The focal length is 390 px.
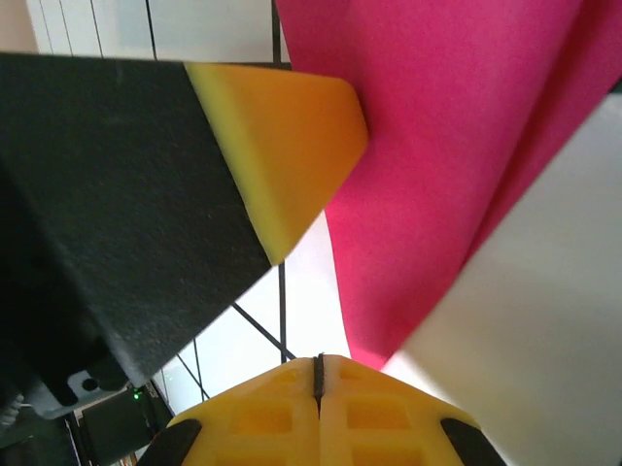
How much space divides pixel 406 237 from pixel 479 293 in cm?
1.9

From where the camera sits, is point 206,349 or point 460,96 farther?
point 206,349

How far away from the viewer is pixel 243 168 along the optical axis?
0.06 m

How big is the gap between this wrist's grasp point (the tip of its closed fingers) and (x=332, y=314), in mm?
27

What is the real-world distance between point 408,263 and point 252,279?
0.128ft

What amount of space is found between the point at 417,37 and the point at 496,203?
0.03 m

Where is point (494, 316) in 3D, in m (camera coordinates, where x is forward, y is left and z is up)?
(0.075, -0.036, -0.015)

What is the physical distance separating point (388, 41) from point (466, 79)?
19 mm

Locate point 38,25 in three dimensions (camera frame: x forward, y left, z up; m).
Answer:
(0.409, 0.292, 0.227)

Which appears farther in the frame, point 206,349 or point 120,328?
point 206,349

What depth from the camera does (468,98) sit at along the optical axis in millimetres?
67

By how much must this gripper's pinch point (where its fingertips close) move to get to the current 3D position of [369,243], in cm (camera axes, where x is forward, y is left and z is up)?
(0.3, -1.3, 3.3)

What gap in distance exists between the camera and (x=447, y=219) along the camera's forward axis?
7.7 cm

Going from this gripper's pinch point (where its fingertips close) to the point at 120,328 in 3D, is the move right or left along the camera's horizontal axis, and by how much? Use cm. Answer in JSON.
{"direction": "left", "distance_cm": 3.3}

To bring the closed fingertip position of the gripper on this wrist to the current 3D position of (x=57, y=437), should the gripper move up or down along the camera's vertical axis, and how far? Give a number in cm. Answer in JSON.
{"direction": "down", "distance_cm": 14.8}

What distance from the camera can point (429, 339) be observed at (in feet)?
0.29

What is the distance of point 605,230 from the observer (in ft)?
0.19

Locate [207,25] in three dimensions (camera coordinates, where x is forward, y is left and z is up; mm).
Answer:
(132, 36, 73)

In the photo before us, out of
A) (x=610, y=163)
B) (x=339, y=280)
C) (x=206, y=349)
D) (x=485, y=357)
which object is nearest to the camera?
(x=610, y=163)

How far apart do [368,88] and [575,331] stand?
0.06 meters

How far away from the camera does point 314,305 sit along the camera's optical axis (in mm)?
124

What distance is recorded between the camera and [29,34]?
462 millimetres

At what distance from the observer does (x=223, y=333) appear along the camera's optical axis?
200 millimetres

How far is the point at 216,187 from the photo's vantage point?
2.40 inches

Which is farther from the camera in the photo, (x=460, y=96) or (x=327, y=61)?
(x=327, y=61)

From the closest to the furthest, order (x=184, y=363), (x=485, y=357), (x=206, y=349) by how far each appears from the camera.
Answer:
(x=485, y=357) → (x=206, y=349) → (x=184, y=363)

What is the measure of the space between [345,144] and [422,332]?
48 mm
